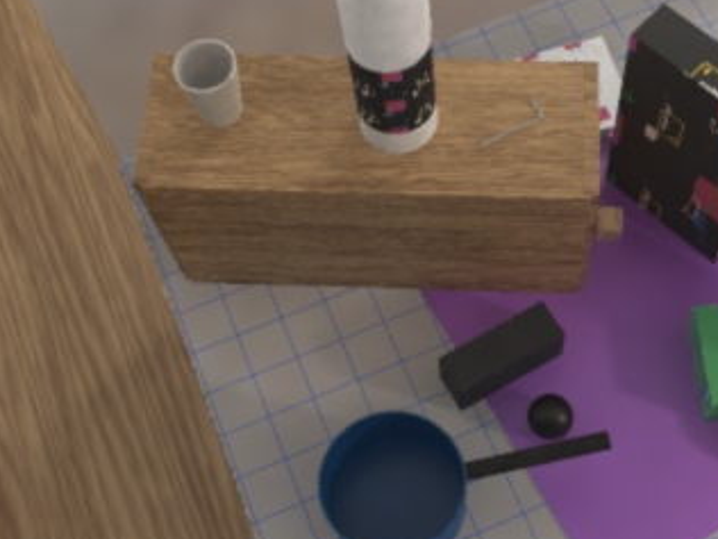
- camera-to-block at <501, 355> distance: 1.40 m
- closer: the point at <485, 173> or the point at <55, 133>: The point at <485, 173>
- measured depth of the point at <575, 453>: 1.30 m
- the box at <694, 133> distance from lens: 1.32 m
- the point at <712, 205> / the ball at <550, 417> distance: 0.32 m
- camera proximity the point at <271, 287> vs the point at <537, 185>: The point at <537, 185>
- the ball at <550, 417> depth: 1.37 m
